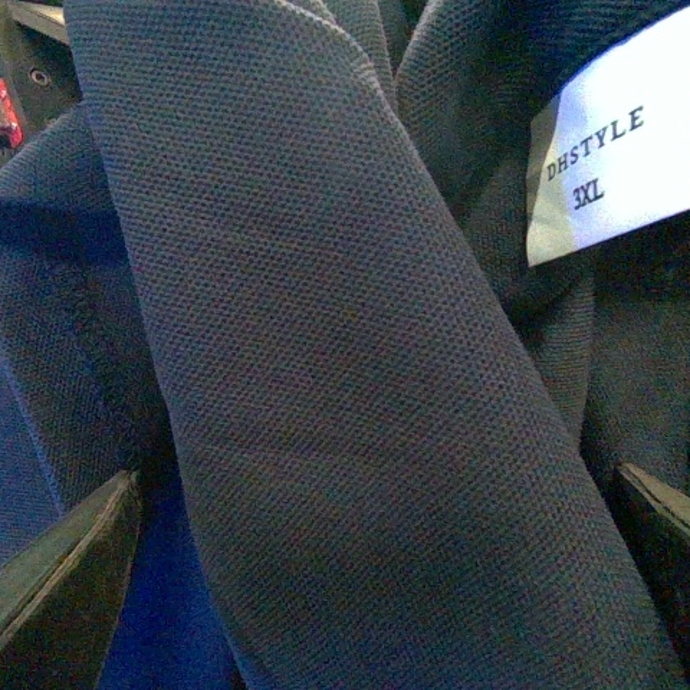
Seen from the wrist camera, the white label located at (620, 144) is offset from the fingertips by 33 millimeters to the right.
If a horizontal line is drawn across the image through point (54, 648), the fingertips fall above it.
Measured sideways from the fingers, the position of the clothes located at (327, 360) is 6 millimeters to the left.
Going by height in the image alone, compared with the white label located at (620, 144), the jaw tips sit lower.
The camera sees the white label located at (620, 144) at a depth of 75 millimeters.
